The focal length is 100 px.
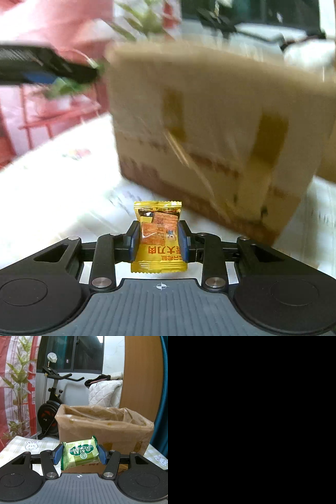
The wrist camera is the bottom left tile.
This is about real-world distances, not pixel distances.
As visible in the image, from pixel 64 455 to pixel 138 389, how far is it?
683 mm

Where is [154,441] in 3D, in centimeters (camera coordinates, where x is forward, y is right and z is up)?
(63.6, 59.0, -17.0)

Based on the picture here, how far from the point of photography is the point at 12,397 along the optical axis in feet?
2.32

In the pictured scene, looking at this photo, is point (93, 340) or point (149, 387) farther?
point (93, 340)

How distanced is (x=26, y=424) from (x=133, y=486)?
3.718ft

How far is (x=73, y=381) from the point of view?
139.3 cm

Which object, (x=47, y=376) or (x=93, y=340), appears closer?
(x=47, y=376)

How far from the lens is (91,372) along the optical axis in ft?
4.30

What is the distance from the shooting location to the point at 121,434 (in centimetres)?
23.8

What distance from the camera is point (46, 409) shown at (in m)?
1.29

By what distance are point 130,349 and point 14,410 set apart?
3.663 ft

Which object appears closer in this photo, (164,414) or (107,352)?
(164,414)

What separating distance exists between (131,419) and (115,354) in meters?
1.13

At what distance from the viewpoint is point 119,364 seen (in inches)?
42.52

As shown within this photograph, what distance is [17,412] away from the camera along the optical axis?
0.81m

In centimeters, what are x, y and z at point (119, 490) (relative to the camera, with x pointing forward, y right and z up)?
(4.4, 2.2, -4.1)

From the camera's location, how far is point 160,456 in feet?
1.45

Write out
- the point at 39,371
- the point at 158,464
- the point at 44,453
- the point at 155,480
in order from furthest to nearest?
1. the point at 39,371
2. the point at 158,464
3. the point at 44,453
4. the point at 155,480

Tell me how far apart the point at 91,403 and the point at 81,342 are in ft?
4.07

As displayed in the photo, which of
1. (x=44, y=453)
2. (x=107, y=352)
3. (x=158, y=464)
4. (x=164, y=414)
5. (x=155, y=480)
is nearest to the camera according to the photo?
(x=155, y=480)

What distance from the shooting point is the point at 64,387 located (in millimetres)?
1482

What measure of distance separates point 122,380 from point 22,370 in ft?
3.29

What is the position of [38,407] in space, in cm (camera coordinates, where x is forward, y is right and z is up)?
(149.4, -74.8, 20.6)
